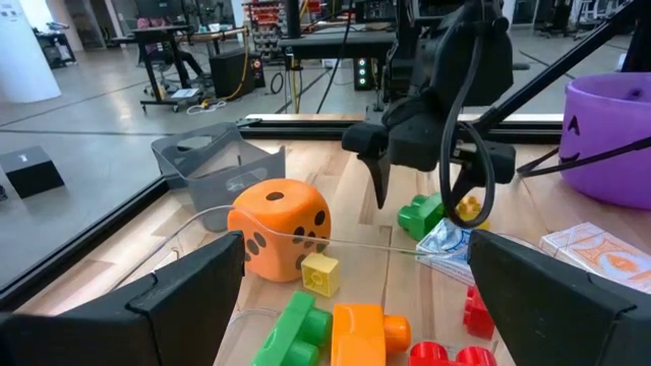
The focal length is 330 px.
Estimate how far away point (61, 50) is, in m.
5.307
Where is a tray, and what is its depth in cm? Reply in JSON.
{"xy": [191, 187], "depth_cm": 39.4}
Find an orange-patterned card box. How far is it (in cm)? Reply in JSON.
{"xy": [600, 249], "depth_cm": 32.3}
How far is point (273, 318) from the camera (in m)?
0.295
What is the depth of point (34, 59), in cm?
448.3
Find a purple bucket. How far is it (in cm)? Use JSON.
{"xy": [610, 137], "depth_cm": 36.7}
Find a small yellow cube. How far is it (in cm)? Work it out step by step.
Location: (317, 273)
Edges: (320, 253), (320, 295)
Apparent size = 295 − 253 = 42 px
True size ≈ 4.0 cm
Depth = focal length × true size ÷ apparent size = 330 × 4.0 ÷ 42 = 31.4 cm
